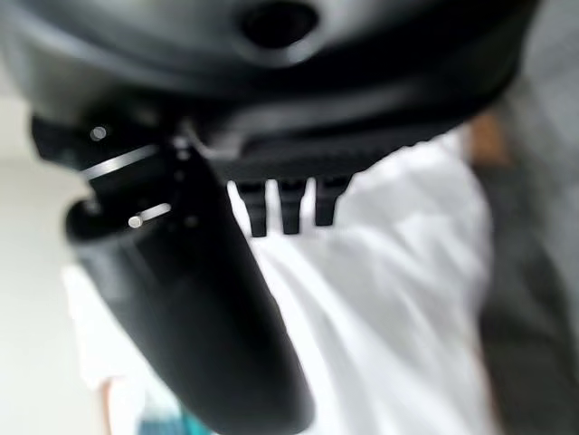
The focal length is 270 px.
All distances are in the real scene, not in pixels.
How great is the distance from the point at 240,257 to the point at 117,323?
0.125 feet

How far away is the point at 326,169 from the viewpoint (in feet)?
0.260

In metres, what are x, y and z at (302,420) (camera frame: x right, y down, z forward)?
(0.006, 0.079, 0.111)

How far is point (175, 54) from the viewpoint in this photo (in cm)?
4.2

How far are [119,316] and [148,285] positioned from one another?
0.049ft

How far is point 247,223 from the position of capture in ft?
0.748

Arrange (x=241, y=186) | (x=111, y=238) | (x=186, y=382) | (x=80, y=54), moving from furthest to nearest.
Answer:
1. (x=241, y=186)
2. (x=186, y=382)
3. (x=111, y=238)
4. (x=80, y=54)

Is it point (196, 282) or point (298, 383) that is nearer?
point (196, 282)

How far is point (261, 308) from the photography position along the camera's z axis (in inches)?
3.75

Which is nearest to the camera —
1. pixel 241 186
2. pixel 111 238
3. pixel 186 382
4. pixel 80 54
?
pixel 80 54

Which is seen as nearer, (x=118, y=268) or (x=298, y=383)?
(x=118, y=268)

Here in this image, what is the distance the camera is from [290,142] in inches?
2.40

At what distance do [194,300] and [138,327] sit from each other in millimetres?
16

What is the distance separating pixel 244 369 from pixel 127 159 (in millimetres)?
74

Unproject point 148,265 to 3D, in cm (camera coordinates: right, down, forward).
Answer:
(-3.5, 0.9, 6.8)

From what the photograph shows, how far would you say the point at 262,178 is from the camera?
8.6 cm

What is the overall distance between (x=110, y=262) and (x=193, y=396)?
53 millimetres

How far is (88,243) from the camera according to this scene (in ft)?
0.212

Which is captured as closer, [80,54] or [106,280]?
[80,54]

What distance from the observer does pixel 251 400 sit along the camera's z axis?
9.7cm

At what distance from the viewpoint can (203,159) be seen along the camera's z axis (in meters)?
0.074

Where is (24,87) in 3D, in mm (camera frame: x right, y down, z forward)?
(-49, -26, 50)

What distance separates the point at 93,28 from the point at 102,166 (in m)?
0.029
